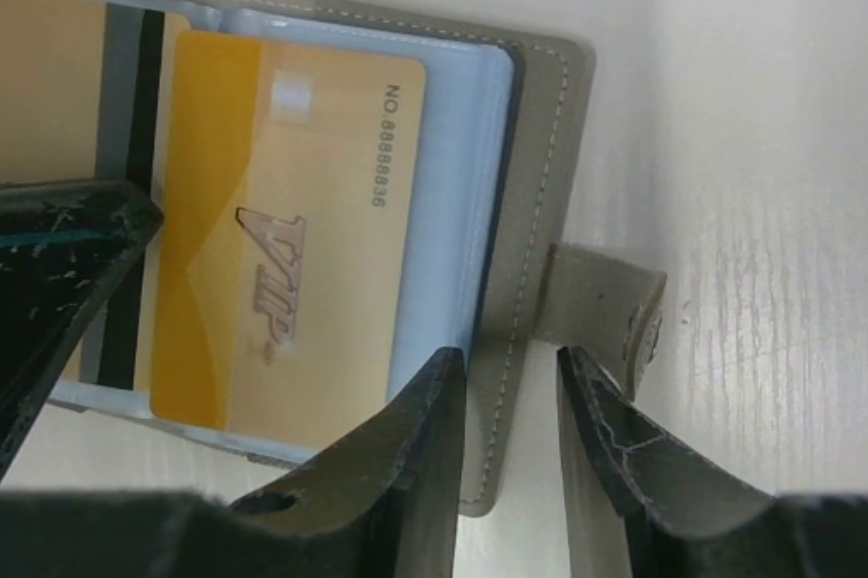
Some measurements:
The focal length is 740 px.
Q: As seen in the frame, on which horizontal side of the gold VIP card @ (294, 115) are the fingertips?
A: Right.
Q: In the photo, do the fingertips sit to the right or to the left of the wallet?
A: Right.
